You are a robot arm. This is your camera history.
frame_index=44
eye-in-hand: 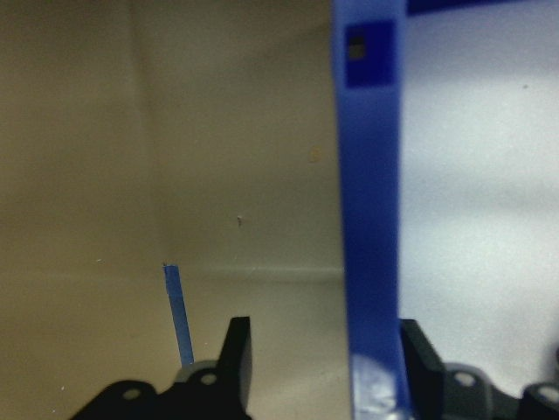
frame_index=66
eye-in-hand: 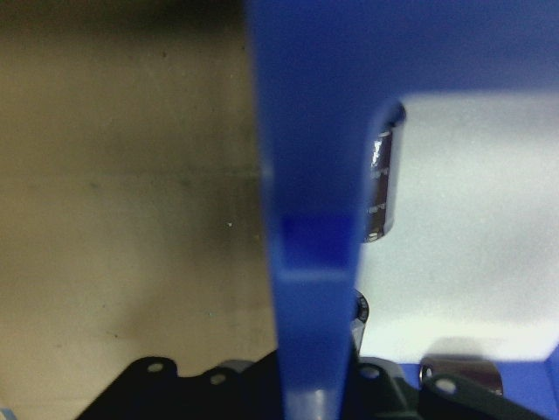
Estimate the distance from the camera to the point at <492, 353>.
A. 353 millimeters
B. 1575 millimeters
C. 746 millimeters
A.
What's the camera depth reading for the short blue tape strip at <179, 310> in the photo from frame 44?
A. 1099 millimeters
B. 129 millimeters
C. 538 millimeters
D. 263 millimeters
D.
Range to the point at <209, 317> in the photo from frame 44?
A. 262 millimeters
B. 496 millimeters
A.
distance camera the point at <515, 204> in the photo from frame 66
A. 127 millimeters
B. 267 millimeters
B.
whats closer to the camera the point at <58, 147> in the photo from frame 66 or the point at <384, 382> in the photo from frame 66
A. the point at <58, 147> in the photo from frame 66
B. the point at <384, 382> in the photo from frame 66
B.
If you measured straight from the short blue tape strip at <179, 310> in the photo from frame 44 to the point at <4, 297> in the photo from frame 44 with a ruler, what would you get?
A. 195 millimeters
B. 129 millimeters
B.
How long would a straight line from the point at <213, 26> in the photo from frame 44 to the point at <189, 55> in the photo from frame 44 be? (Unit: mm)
19 millimeters.
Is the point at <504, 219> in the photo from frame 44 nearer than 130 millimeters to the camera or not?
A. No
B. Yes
A.
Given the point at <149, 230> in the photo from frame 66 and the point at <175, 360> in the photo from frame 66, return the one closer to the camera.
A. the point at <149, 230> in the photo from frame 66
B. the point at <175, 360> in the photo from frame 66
A.
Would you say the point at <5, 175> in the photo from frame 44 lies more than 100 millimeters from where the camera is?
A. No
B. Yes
B.
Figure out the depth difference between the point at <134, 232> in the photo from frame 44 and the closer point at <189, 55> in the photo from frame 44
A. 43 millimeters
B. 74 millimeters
A.
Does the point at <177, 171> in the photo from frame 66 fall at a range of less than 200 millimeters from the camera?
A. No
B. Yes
A.
